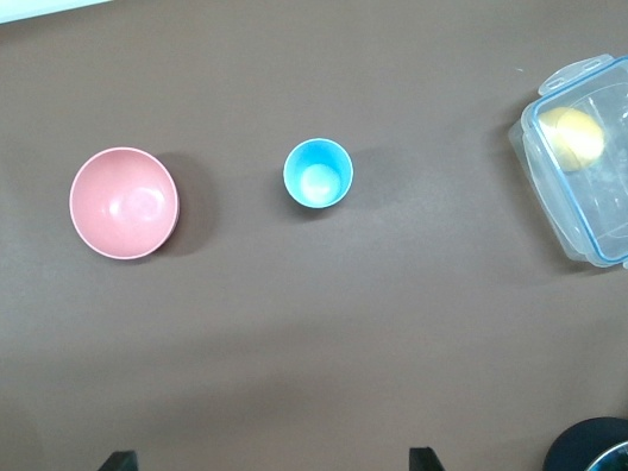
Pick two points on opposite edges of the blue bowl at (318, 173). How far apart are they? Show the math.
Physical size ≈ 8.7 cm
Opposite edges: (318, 138), (318, 207)
Apparent size = 207 - 138 = 69 px
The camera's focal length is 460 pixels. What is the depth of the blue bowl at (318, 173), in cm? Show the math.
Depth = focal length * physical size / apparent size = 460 * 8.7 / 69 = 58.0 cm
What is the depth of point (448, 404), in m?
0.594
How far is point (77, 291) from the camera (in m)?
0.617
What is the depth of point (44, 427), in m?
0.632
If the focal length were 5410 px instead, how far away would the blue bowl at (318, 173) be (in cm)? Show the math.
Depth = focal length * physical size / apparent size = 5410 * 8.7 / 69 = 682.1 cm
